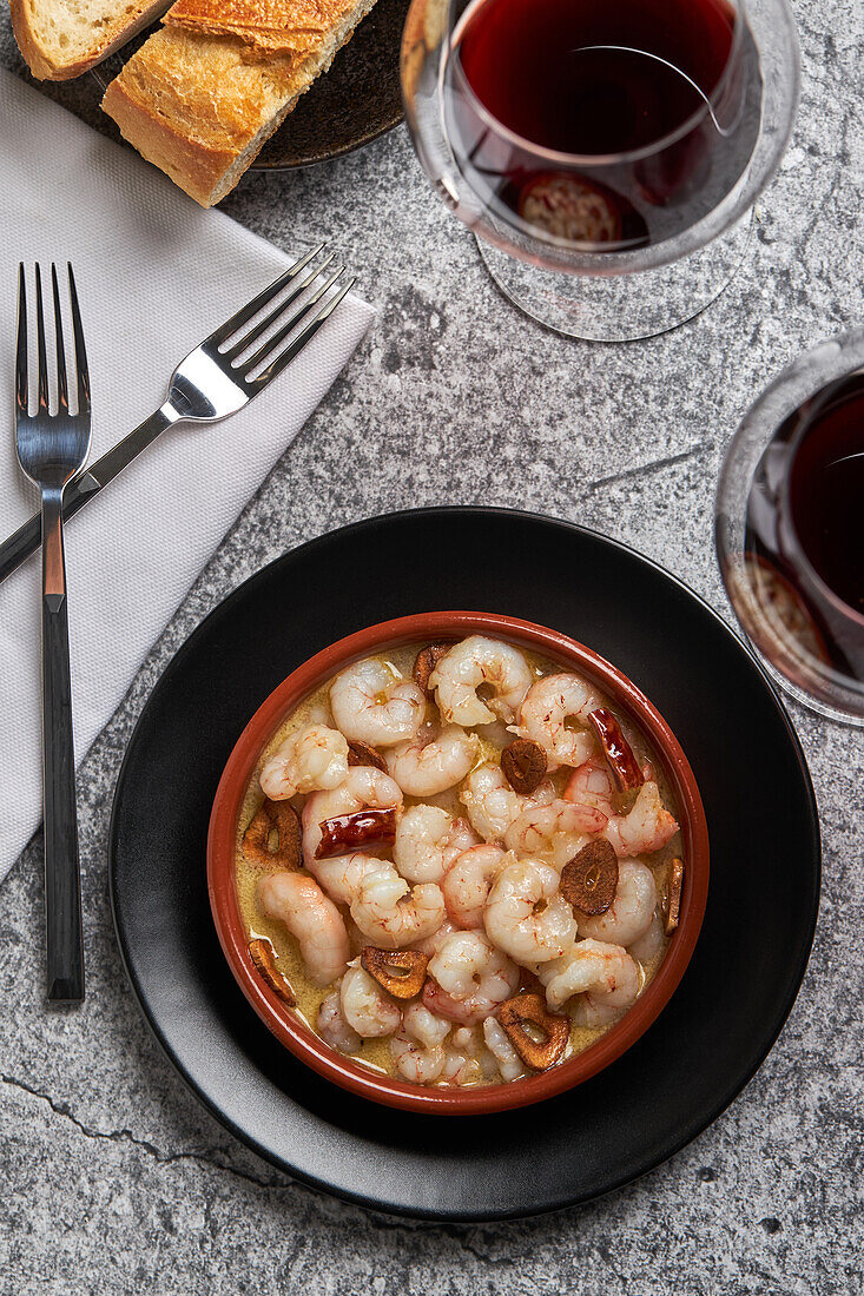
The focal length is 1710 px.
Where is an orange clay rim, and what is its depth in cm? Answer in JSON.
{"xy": [235, 923], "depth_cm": 46.6}
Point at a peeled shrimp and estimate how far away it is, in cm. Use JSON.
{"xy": [630, 825], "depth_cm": 45.9}
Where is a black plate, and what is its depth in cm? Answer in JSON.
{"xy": [726, 945], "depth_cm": 48.3}
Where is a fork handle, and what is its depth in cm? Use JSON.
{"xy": [57, 772], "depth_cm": 49.7}
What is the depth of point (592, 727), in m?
0.470
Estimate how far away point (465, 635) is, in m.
0.476
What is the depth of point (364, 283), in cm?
51.7
